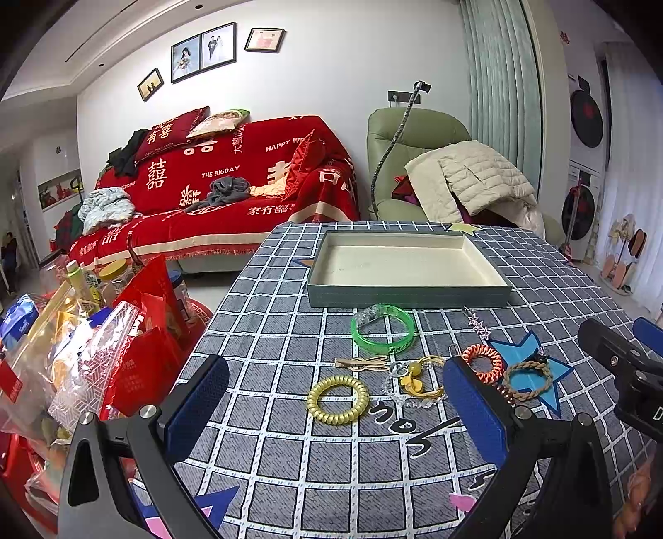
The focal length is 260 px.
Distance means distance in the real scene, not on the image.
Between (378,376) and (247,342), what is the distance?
0.156 metres

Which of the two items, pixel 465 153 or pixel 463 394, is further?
pixel 465 153

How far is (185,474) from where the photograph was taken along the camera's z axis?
5.55 inches

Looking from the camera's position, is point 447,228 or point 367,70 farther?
point 367,70

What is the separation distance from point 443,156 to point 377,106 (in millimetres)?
1078

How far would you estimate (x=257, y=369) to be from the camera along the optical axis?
0.252 m

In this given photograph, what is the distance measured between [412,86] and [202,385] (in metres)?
2.186

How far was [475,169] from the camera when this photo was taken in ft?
2.491

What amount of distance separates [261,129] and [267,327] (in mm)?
1696

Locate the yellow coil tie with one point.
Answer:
(338, 399)

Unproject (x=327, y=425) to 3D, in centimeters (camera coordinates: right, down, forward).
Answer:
(-0.6, 12.1, 19.6)

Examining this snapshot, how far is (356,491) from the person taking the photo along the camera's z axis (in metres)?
0.142

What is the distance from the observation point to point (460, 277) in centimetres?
39.0

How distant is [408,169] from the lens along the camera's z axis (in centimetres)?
101.5

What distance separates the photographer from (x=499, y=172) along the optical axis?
74.9 centimetres

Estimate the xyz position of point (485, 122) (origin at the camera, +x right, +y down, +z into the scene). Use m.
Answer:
(1.077, -1.155, 1.327)

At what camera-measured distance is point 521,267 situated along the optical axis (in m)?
0.415

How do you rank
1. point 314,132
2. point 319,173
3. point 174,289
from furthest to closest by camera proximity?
point 314,132 > point 319,173 > point 174,289
